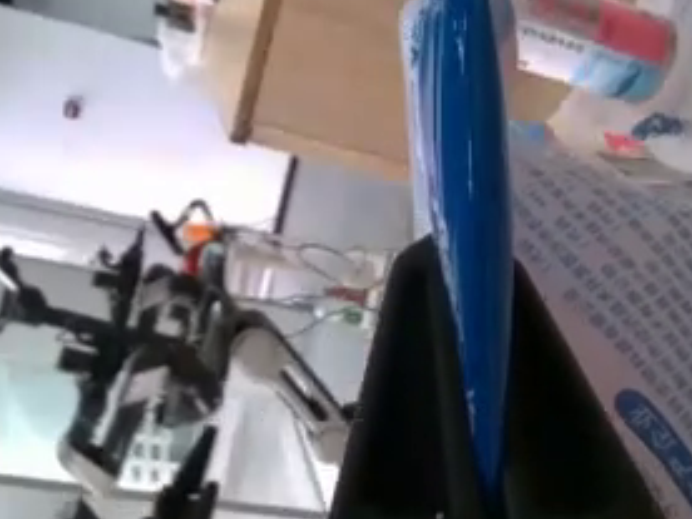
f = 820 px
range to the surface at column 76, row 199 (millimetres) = 4949
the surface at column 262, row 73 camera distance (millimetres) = 816
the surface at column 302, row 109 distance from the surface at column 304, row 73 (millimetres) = 34
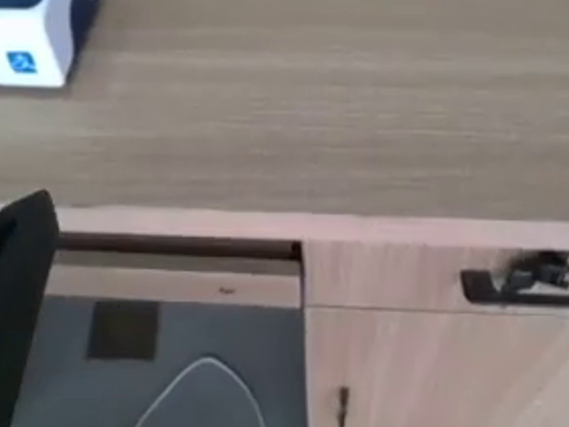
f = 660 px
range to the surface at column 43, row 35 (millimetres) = 433
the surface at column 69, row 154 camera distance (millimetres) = 432
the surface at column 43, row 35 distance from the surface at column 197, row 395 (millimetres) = 753
